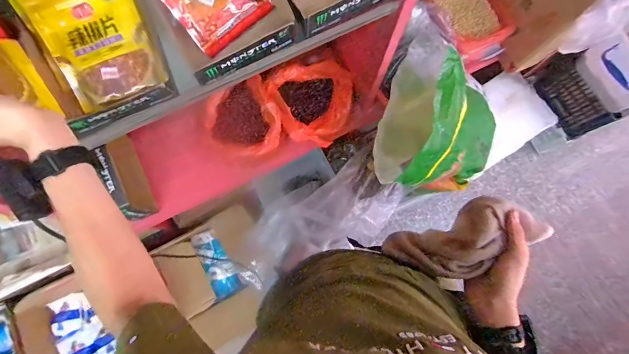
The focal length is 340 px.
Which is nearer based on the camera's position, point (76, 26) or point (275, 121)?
point (76, 26)

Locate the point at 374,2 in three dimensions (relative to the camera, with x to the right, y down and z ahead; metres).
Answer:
(0.101, -0.296, 0.573)

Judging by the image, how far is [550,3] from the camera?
80.4 centimetres

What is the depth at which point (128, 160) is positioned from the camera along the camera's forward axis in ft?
3.017

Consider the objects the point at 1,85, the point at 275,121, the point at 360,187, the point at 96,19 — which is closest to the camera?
the point at 1,85

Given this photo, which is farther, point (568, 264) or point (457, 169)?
point (568, 264)

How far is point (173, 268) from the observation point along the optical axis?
119.2 centimetres

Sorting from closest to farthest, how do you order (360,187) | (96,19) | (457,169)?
1. (96,19)
2. (457,169)
3. (360,187)

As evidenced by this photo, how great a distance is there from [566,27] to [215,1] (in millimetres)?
829

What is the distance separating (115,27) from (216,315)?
41.49 inches

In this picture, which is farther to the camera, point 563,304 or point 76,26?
point 563,304

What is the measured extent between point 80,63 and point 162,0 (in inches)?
6.09

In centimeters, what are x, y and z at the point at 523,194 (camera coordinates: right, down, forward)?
(89.7, 7.6, 145.1)

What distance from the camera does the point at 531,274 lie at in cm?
137.9

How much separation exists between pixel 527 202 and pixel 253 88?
1244 mm

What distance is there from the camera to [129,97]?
1.704 ft

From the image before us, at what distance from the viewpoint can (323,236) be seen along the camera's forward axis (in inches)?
39.87

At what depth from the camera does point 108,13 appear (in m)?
0.510

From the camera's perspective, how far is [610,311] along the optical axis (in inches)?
49.63

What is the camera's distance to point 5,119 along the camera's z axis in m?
0.344

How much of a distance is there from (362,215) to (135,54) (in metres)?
0.684

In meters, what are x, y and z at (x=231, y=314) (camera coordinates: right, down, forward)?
(-0.316, 0.521, 1.285)

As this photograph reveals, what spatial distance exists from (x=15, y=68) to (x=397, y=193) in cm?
90.8
